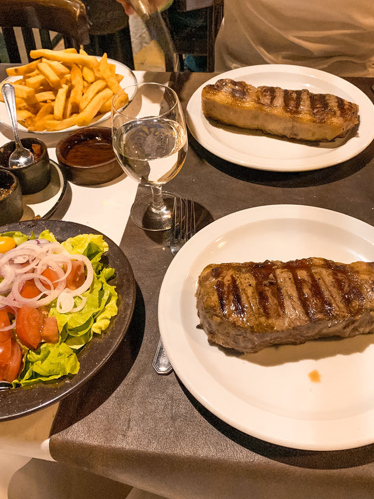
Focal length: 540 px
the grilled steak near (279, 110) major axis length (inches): 7.1
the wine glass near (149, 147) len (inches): 5.5
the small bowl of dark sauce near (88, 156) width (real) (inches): 3.0
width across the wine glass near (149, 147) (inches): 2.8
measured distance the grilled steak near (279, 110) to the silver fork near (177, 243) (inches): 7.9
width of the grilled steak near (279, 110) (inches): 2.1
